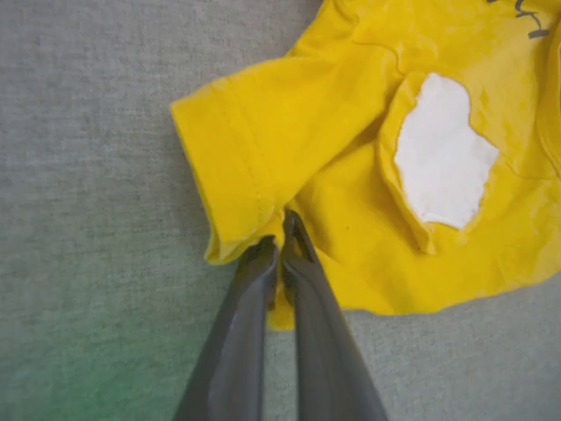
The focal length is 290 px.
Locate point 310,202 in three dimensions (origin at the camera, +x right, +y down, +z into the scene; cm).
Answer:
(1.0, -0.3, 9.8)

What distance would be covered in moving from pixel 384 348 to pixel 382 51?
0.117 meters

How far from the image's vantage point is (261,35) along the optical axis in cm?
10.5

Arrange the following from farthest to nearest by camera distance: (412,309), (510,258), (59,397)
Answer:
(510,258)
(412,309)
(59,397)

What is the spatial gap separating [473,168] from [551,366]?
12.3 centimetres

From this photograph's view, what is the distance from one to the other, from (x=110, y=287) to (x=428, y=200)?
0.381ft

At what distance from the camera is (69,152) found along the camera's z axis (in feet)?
0.255

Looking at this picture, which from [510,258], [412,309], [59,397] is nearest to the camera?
[59,397]

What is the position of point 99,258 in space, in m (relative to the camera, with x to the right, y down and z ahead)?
(-0.051, 0.014, 0.078)

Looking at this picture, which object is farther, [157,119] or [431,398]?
[431,398]

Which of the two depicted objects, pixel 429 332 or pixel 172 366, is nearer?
pixel 172 366

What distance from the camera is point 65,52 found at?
0.079 m

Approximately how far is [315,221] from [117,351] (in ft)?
0.235

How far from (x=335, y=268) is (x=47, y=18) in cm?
12.2

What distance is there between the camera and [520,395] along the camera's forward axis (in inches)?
5.63

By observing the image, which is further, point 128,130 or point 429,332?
point 429,332

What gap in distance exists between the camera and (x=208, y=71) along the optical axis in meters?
0.096

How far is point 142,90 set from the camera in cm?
8.7

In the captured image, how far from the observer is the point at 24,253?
72 millimetres

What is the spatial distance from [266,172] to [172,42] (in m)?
0.058

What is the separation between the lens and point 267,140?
81 millimetres

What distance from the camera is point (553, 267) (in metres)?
0.142

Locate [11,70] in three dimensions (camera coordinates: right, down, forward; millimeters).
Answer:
(-77, -40, 74)
